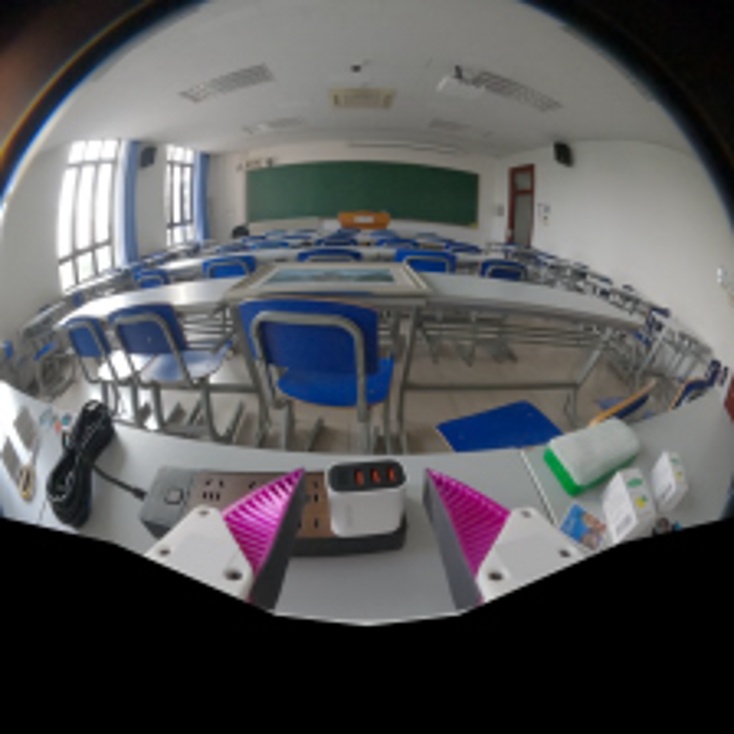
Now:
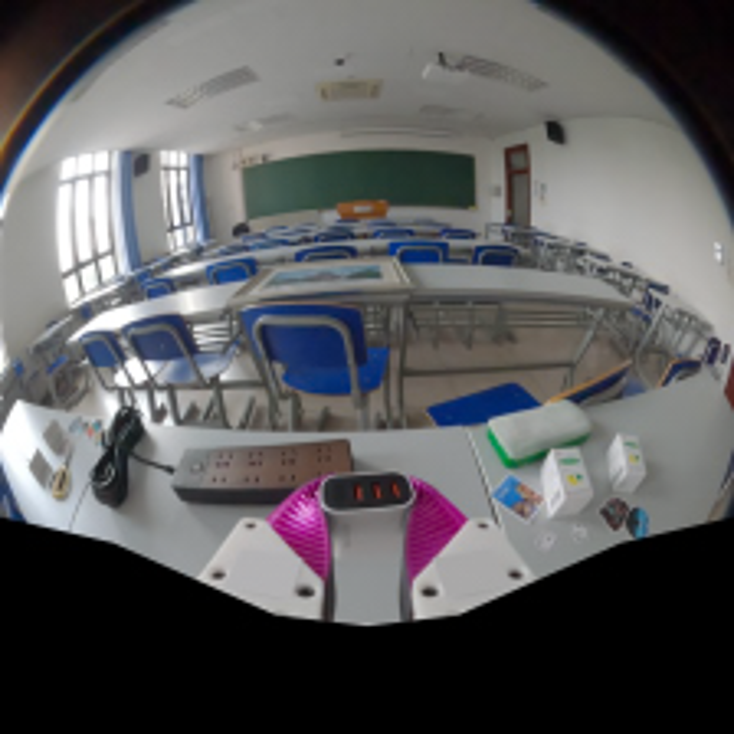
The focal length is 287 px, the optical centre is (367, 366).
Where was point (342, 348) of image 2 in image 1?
[351, 354]
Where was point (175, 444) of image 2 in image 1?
[149, 456]
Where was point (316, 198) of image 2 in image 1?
[318, 205]
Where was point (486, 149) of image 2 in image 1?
[492, 167]
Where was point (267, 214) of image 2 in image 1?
[267, 218]
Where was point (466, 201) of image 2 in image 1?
[468, 218]
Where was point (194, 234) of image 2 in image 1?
[194, 233]
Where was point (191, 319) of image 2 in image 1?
[183, 311]
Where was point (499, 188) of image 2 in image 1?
[502, 207]
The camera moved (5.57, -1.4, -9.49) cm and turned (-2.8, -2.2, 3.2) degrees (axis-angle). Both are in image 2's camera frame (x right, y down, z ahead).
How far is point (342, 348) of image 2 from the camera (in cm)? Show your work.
Match in image 1: (351, 354)
Lens distortion: small
Without the rotation = (351, 354) rotated by (2.8, 2.2, -3.2) degrees = (361, 341)
Parallax in x = 361 - 342 = 19 px
Pixels from centre = 361 - 367 = -6 px
Depth = (focal length × move right - pixels from centre × move ahead) / parallax = (287 × 5.57 - (-6) × (-9.49)) / 19 = (1598.59 - 56.94) / 19 = 1541.65 / 19 = 81.1 cm
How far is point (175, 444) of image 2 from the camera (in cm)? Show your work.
Match in image 1: (149, 456)
Lens distortion: too large to triangulate
Estimated depth ≈ 36.6 cm
